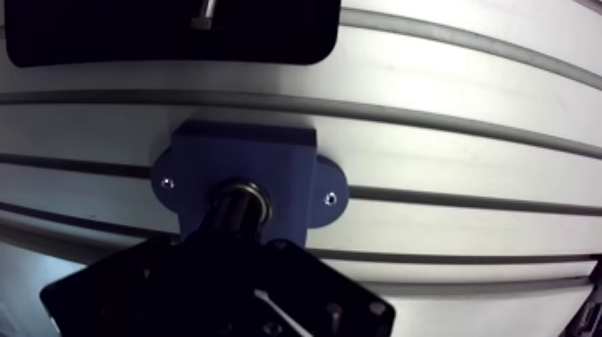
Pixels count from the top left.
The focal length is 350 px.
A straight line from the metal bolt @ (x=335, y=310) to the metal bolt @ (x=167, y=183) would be 140 mm long.
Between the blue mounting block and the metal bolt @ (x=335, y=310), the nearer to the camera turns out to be the metal bolt.
